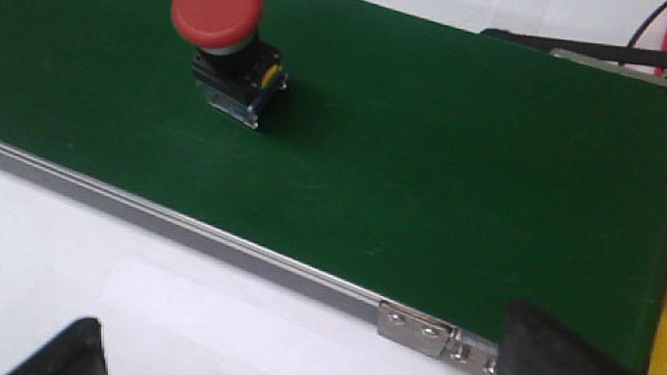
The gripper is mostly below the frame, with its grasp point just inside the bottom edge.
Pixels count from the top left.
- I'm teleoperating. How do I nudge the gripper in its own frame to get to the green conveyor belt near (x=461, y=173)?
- Right: 7.5 cm, down: 3.0 cm, forward: 18.7 cm.
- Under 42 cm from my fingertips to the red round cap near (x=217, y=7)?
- Yep.
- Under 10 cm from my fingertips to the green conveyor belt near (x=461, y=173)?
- Nope.
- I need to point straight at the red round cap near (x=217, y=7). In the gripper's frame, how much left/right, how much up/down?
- Left: 3.3 cm, up: 4.7 cm.
